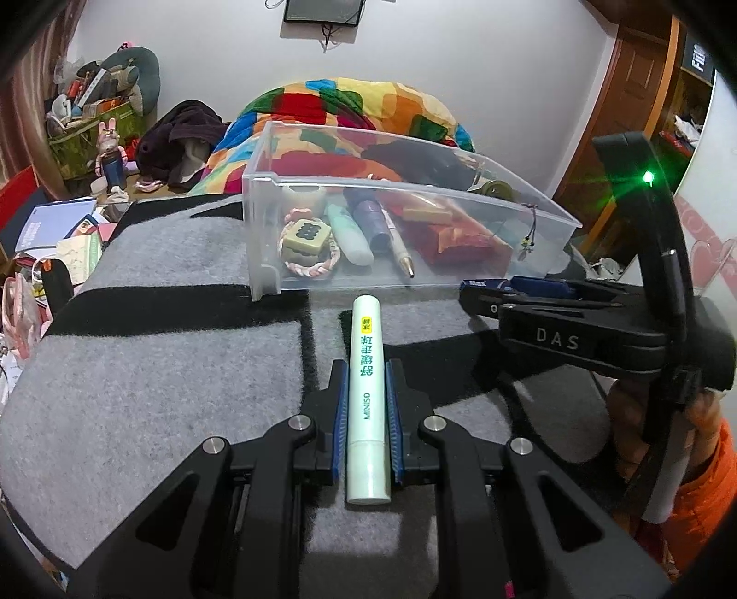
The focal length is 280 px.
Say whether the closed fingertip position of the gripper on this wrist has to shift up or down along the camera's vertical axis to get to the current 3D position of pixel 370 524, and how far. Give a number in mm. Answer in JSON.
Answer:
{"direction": "down", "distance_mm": 52}

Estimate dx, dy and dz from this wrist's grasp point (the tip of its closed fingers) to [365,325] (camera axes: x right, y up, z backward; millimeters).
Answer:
(-2, 21, -4)

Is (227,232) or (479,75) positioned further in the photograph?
(479,75)

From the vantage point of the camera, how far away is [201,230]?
0.600 feet

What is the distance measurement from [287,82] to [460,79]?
1061 millimetres

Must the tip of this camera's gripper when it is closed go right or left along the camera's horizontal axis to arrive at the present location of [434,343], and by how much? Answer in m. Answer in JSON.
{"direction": "right", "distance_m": 0.038}

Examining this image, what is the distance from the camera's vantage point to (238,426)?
103 mm

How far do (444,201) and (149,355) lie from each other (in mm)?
180

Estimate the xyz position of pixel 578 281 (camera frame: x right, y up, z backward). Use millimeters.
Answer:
(153, 11, -165)

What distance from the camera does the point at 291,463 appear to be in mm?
62

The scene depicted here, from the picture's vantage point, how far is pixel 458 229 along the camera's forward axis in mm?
163

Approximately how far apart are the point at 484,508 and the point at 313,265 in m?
0.140

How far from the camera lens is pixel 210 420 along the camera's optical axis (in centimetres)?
10.1

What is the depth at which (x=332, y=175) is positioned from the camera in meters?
0.268

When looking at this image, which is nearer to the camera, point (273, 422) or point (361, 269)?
point (273, 422)

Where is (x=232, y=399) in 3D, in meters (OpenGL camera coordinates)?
(-0.061, -0.046, -0.111)

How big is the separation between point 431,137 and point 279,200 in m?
0.880

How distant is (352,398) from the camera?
104 millimetres

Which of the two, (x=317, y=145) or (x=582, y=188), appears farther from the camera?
(x=582, y=188)

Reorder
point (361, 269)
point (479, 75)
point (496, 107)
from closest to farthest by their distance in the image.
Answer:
point (361, 269), point (479, 75), point (496, 107)

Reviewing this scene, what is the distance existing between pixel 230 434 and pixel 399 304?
12.2cm

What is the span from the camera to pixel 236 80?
112.7 centimetres

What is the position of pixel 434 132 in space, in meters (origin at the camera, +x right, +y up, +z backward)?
(0.216, 0.547, -0.811)

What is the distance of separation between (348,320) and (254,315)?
0.054 metres

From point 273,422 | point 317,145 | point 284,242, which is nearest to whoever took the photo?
point 273,422

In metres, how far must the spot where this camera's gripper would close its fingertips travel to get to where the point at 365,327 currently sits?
0.021

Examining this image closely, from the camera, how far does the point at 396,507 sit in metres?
0.089
